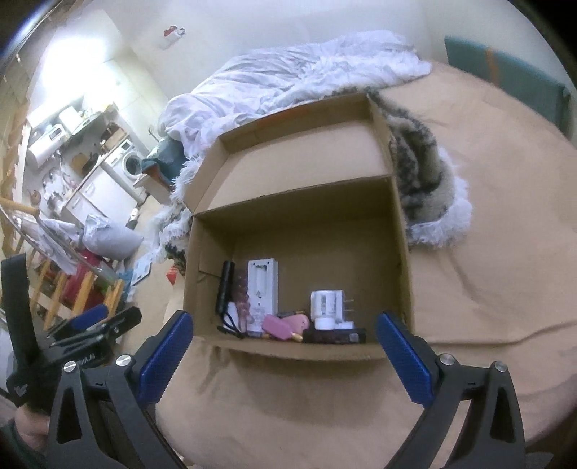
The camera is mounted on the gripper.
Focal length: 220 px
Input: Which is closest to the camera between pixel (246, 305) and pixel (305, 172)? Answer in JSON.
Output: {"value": "pixel (305, 172)"}
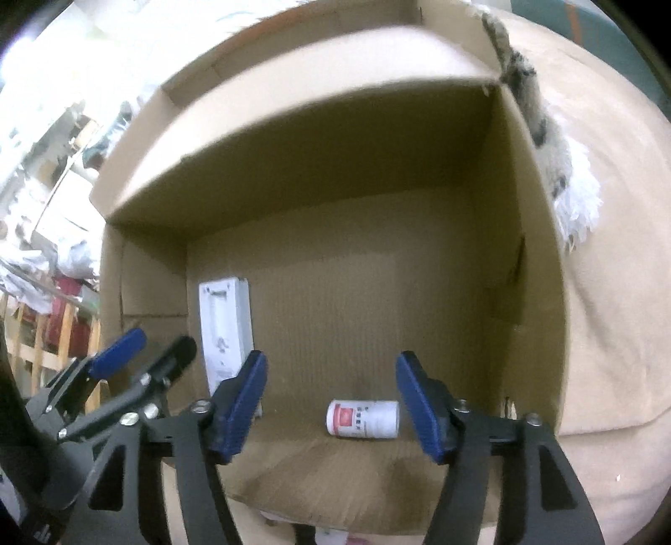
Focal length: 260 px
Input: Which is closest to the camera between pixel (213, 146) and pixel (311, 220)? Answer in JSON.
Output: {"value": "pixel (213, 146)"}
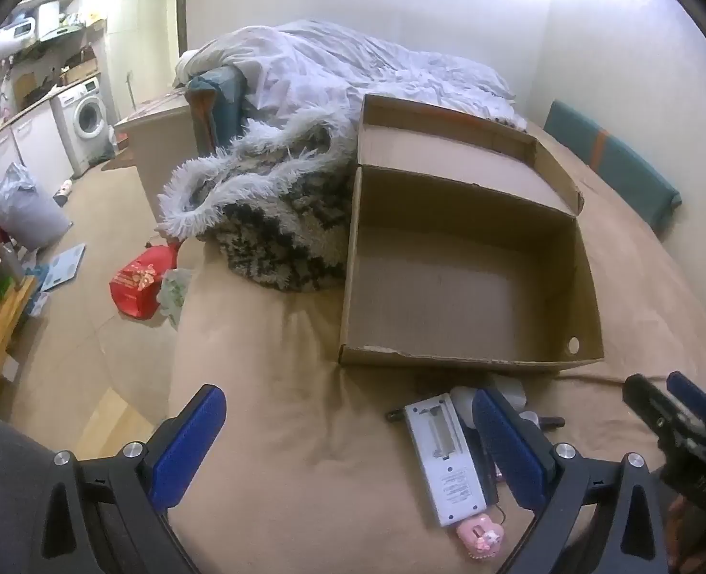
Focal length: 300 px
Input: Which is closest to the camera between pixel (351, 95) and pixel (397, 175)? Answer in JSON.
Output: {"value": "pixel (397, 175)"}
